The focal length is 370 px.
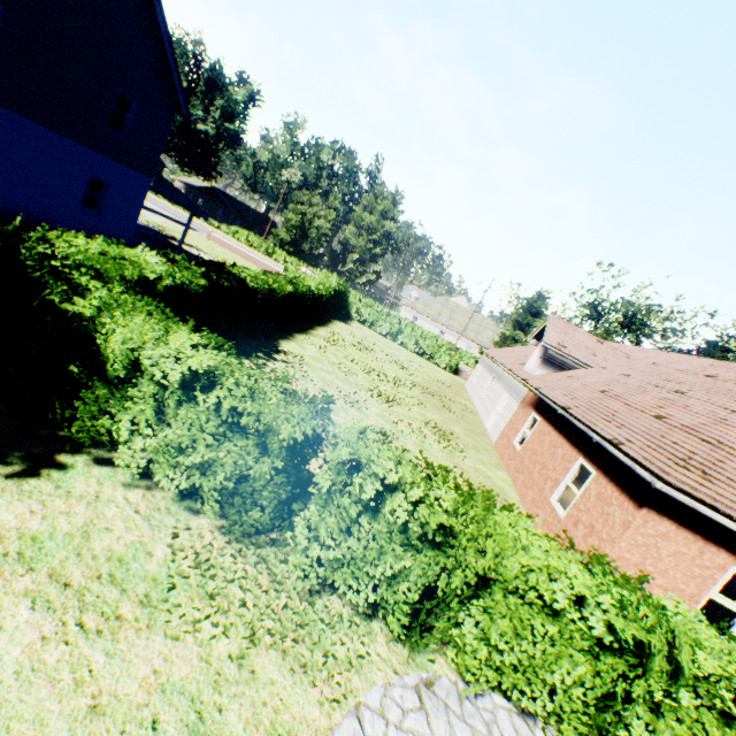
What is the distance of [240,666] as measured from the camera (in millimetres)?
3916

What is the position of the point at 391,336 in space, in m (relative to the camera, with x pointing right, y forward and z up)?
(2.29, 35.75, 3.07)

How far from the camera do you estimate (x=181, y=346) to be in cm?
519

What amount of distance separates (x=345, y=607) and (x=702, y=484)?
7.58 meters

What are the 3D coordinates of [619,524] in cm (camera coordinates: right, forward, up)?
(554, 812, -346)

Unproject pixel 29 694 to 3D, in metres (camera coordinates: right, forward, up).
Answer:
(-2.75, 2.99, -2.65)

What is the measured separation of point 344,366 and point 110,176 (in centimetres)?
1311

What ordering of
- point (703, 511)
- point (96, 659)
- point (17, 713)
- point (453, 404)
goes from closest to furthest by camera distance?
point (17, 713) < point (96, 659) < point (703, 511) < point (453, 404)

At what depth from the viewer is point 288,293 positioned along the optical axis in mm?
18469

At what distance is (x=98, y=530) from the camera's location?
450 cm

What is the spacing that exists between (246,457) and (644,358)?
1956 centimetres

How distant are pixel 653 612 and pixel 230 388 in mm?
6364

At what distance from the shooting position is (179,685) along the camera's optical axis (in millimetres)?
3512

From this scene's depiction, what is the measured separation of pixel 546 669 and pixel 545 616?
76 centimetres

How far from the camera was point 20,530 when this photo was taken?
407cm

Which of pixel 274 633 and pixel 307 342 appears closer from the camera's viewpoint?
pixel 274 633

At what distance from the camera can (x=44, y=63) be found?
39.4 ft

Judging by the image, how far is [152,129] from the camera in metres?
16.6

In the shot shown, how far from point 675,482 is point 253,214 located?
78.0 meters

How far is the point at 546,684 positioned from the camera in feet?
15.6

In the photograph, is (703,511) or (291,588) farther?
(703,511)

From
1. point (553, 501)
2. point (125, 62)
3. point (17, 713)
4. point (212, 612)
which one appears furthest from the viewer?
point (125, 62)

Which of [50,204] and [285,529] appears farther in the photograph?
[50,204]
